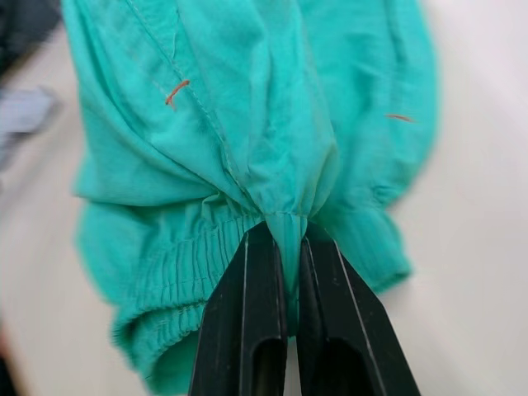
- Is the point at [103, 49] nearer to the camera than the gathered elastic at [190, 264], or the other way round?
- the gathered elastic at [190, 264]
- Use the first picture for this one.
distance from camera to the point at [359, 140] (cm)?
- approximately 11.2 centimeters
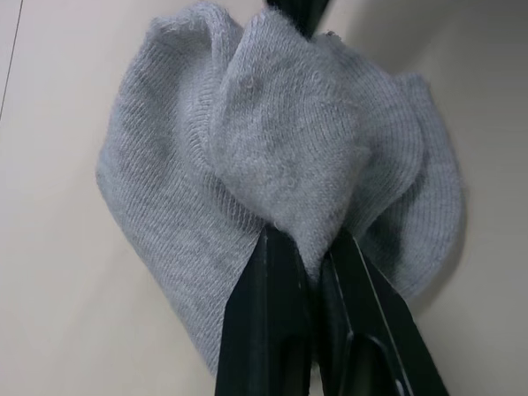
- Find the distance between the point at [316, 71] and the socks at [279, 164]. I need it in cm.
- approximately 2.3 centimeters
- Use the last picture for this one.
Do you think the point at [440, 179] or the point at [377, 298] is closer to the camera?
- the point at [377, 298]
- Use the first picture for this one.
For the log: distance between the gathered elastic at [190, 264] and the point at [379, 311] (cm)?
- approximately 6.5 centimeters
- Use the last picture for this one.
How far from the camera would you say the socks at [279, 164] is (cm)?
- approximately 7.8 centimeters
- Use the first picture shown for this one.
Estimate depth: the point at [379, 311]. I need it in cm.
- approximately 6.4 centimeters
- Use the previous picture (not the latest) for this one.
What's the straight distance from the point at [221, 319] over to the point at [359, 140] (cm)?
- approximately 7.9 centimeters
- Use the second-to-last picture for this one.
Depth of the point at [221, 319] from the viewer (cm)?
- approximately 6.1 centimeters
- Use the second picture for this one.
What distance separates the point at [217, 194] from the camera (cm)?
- approximately 9.7 centimeters
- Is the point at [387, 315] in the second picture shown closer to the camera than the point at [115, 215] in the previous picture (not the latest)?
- yes
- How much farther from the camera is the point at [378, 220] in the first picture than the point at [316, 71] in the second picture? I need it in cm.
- 2.3 centimeters
